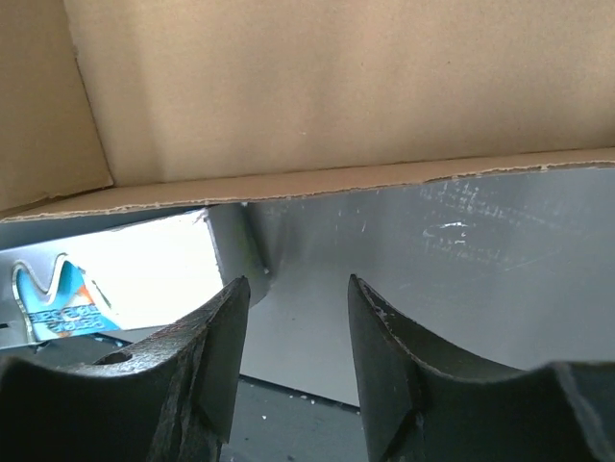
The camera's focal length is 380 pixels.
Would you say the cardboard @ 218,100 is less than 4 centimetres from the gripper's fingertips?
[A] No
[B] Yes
A
